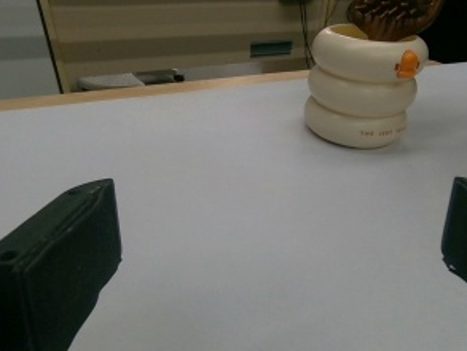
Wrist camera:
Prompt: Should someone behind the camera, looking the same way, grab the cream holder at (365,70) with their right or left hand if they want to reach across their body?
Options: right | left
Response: left

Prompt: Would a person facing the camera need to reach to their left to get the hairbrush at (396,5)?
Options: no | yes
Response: yes

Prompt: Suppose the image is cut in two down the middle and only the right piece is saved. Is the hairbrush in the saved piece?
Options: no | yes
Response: yes

